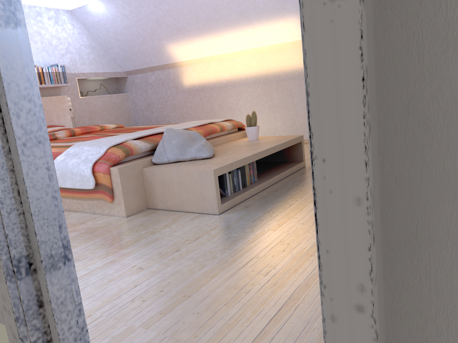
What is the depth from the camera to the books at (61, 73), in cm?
551.2
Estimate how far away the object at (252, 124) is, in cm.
378.3
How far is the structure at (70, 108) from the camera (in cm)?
579.3
